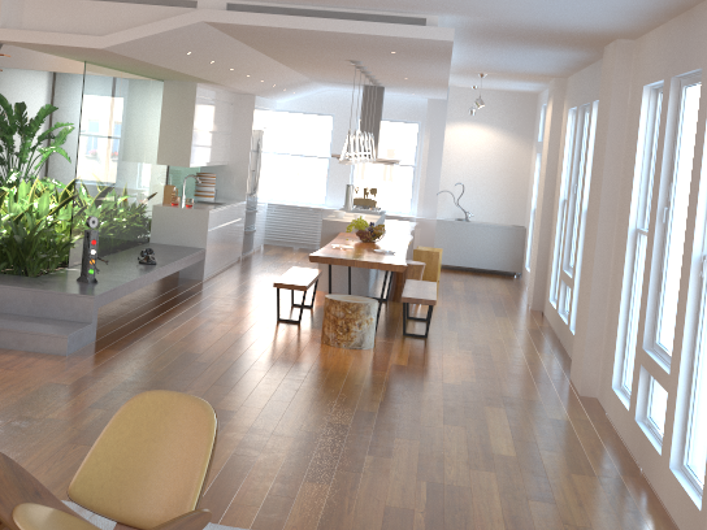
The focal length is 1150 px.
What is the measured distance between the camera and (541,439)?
7471 millimetres

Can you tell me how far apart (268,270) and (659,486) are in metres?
8.85

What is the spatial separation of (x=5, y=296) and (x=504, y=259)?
9515mm

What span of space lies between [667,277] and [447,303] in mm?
6394

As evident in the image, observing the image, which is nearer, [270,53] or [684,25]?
[684,25]

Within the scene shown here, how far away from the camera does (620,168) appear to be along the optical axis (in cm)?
879

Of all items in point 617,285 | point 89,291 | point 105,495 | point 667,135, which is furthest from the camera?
point 89,291

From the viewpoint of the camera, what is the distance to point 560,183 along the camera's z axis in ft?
42.5

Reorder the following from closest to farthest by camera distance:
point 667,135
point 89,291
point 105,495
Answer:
point 105,495
point 667,135
point 89,291

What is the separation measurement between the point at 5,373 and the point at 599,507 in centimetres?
391

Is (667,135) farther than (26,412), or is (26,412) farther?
(667,135)

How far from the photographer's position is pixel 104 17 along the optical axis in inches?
328

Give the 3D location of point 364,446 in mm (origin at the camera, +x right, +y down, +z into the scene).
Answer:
(59, 1051, 6833)

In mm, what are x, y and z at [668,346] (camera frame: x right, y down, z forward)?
(1834, 467, 6946)

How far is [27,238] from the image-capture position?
31.5ft

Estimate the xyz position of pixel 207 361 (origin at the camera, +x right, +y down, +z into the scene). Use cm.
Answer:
(-111, 73, 874)

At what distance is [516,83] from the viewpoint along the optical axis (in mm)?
15137

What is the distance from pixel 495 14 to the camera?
7.81 meters

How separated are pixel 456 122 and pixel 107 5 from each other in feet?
31.7

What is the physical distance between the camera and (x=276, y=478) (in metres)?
6.01

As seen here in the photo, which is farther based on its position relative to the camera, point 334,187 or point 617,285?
point 334,187

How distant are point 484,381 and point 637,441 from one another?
2.04m

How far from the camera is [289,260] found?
16.3m
